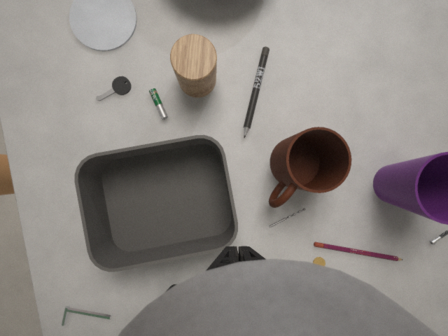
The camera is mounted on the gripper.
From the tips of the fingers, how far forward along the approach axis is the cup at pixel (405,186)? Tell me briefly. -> 16.7 centimetres along the approach axis.
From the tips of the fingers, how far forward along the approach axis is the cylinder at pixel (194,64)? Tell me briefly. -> 16.8 centimetres along the approach axis.
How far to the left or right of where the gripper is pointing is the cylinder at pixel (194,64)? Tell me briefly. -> Close to 4.0 centimetres to the left.
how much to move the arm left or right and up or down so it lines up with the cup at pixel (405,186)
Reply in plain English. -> 20.8 centimetres to the right and 3.1 centimetres up in the tool frame.
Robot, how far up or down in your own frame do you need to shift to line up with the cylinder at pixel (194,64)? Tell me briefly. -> 17.4 centimetres up in the wrist view.
